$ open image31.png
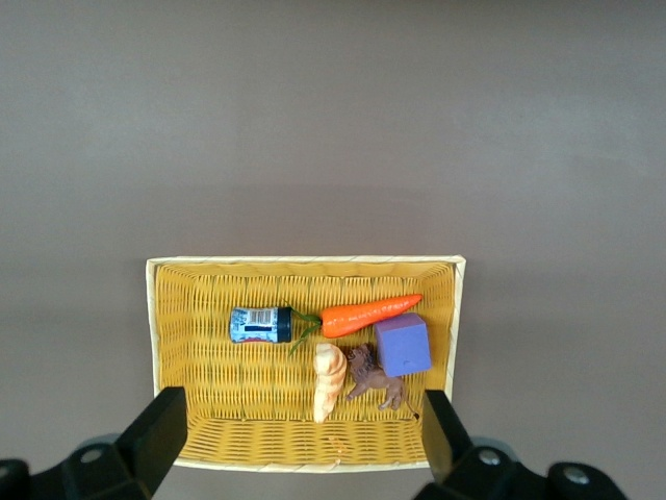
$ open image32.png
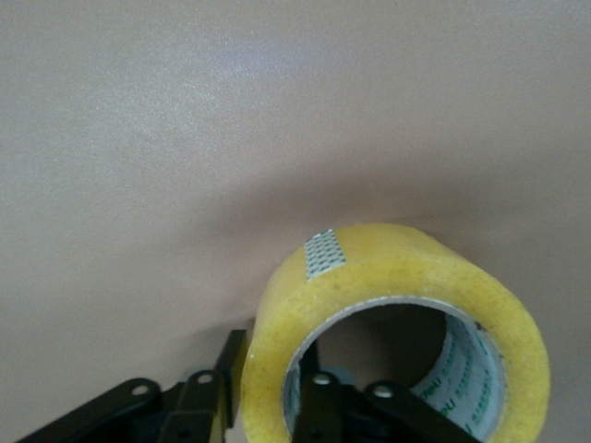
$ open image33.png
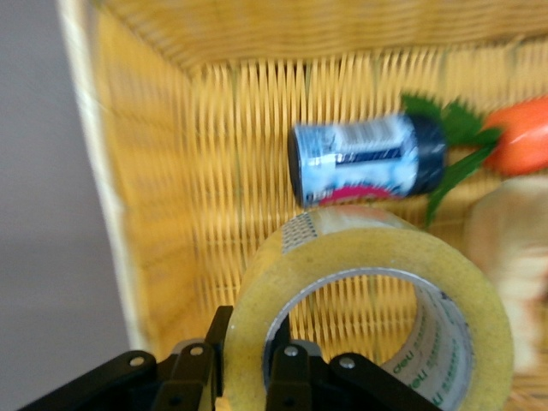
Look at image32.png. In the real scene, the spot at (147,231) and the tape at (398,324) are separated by 5 inches, point to point.
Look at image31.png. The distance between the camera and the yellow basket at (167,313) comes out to 20 inches.
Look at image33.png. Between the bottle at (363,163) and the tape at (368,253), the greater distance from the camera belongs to the bottle.
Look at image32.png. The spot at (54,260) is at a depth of 7 inches.
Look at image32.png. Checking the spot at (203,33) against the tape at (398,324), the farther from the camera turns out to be the tape at (398,324).
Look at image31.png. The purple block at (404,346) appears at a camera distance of 20 inches.
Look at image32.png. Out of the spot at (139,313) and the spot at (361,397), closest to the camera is the spot at (361,397).
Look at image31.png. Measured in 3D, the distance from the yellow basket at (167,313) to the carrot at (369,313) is 10 inches.
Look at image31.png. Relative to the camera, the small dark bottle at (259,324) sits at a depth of 20 inches.
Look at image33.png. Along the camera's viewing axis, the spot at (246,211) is 8 inches out.
